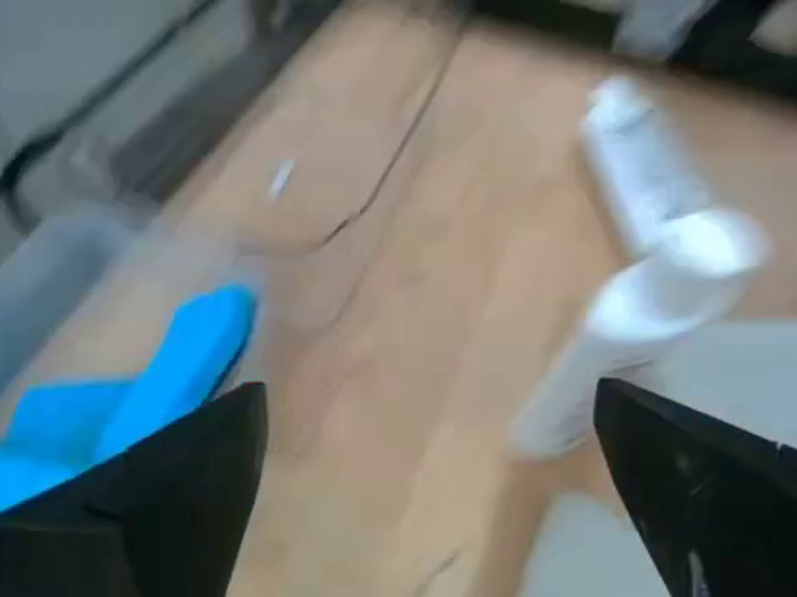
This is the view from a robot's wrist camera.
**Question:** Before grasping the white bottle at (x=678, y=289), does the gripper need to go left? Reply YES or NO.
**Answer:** NO

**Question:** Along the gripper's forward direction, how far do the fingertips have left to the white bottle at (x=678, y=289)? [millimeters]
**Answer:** To be level with the white bottle at (x=678, y=289), the gripper must still advance 77mm.

